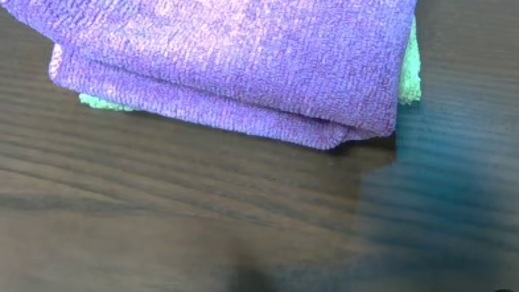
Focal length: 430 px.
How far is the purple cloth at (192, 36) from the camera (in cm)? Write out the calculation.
Real size ≈ 13.2 cm
Opposite edges: (46, 36), (407, 36)
Apparent size = 407 - 46 = 361 px
Depth = focal length × real size / apparent size = 430 × 13.2 / 361 = 15.7 cm
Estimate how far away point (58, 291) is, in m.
0.19
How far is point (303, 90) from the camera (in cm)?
15.2
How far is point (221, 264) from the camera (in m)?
0.19
